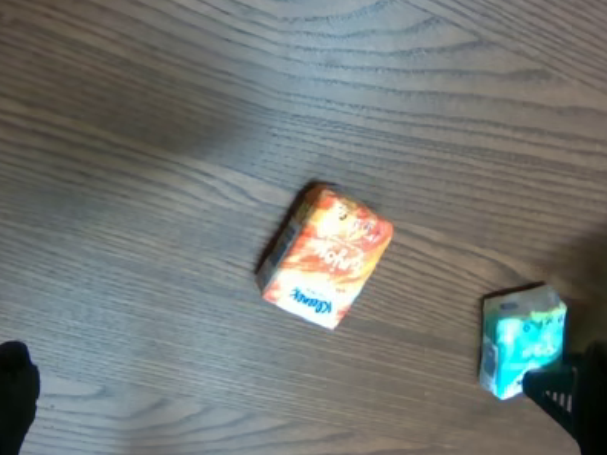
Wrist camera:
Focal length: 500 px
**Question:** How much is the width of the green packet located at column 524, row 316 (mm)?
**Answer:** 54 millimeters.

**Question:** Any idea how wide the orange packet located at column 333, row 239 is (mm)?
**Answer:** 58 millimeters.

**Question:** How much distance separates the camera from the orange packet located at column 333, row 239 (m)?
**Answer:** 0.284 meters.

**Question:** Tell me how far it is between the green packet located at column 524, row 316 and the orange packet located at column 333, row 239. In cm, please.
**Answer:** 15.3 centimeters.

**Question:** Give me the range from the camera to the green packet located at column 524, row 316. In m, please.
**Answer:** 0.332 meters.

